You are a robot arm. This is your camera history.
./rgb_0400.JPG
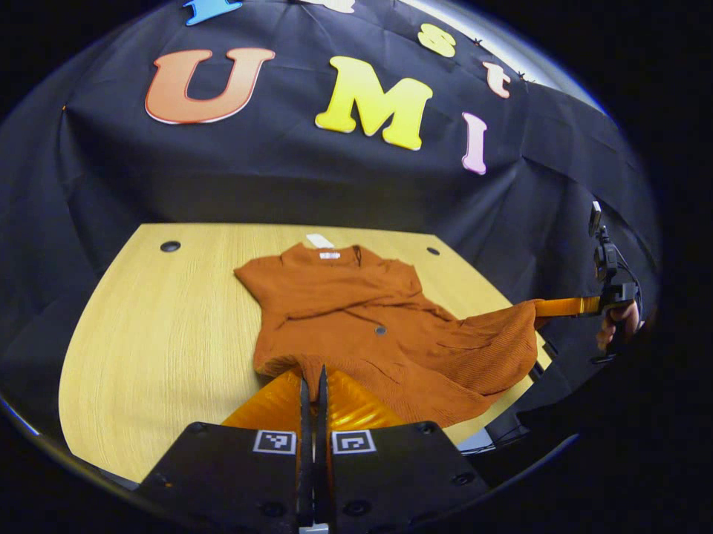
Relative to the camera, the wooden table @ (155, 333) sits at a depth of 0.24 m.
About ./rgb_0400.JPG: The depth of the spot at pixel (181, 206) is 0.51 m.
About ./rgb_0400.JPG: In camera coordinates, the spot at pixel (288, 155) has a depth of 0.54 m.
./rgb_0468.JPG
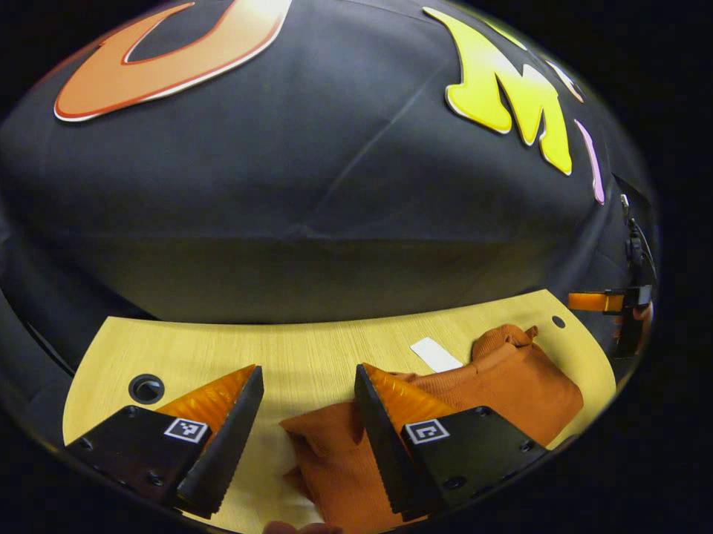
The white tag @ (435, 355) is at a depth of 0.34 m.
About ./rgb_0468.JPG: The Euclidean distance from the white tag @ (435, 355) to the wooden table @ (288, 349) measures 0.22 m.
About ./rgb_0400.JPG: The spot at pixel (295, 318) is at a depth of 0.37 m.
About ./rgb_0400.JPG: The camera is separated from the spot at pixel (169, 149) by 0.37 m.
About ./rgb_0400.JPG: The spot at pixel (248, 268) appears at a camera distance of 0.42 m.
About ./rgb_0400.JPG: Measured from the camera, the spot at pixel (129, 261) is 0.34 m away.
